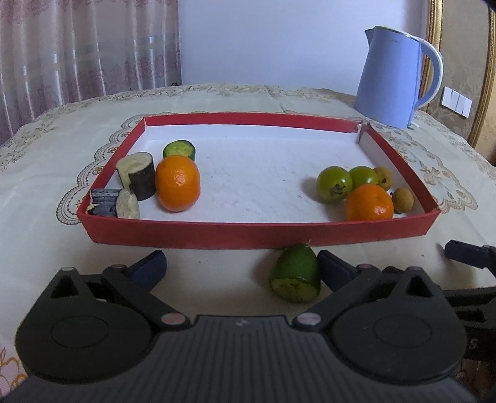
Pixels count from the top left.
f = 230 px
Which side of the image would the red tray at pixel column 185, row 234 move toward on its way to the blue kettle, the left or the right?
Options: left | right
right
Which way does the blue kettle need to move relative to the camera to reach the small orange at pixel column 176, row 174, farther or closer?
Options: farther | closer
closer
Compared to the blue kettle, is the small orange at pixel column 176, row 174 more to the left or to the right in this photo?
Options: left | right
left
